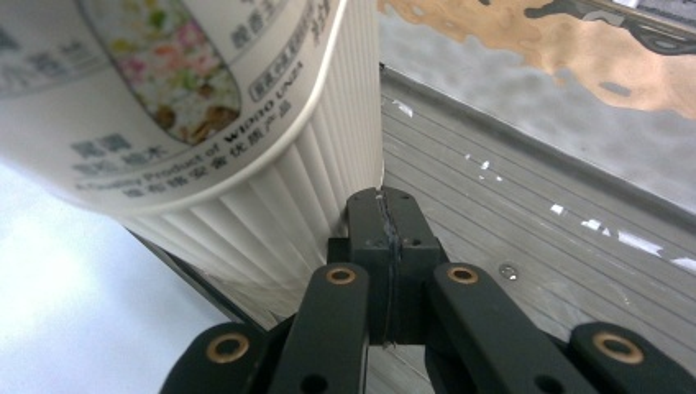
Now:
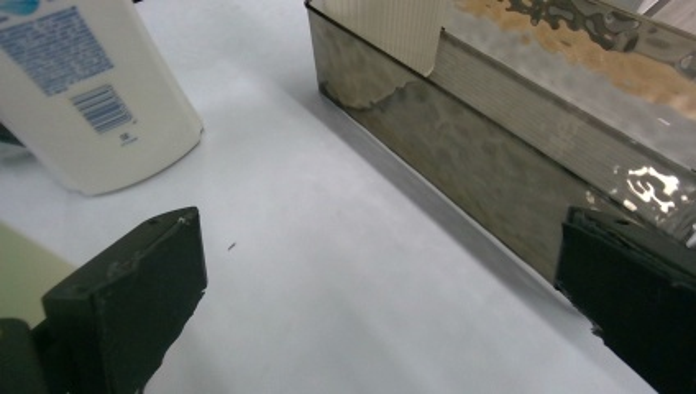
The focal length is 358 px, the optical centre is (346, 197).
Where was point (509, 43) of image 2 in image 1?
[499, 91]
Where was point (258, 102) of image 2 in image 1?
[96, 302]
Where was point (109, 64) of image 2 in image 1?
out of view
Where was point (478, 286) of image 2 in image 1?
out of view
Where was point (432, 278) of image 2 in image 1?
out of view
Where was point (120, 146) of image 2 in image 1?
out of view
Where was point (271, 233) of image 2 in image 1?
out of view
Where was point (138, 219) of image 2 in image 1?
out of view
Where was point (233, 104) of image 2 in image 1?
[50, 318]
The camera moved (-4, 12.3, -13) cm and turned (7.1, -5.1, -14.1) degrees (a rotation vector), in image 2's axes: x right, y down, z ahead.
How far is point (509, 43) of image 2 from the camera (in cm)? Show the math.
Match in image 1: (499, 91)
Lens distortion: small
With the camera's turn undone = (499, 91) rotated by (-7.1, 5.1, 14.1) degrees = (551, 179)
Shift in y = 179 - 43 = 136 px
Pixels from centre = 179 - 197 = -18 px
Depth = (focal length * move down - pixels from centre * move ahead) / shift = (358 * 12.3 - (-18) * (-13)) / 136 = (4403.4 - 234) / 136 = 4169.4 / 136 = 30.7 cm
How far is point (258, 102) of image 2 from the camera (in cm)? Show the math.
Match in image 1: (96, 302)
Lens distortion: small
With the camera's turn undone = (96, 302) rotated by (-7.1, 5.1, 14.1) degrees = (111, 284)
Shift in y = 284 - 102 = 182 px
Pixels from centre = 284 - 197 = 87 px
Depth = (focal length * move down - pixels from centre * move ahead) / shift = (358 * 12.3 - 87 * (-13)) / 182 = (4403.4 - (-1131)) / 182 = 5534.4 / 182 = 30.4 cm
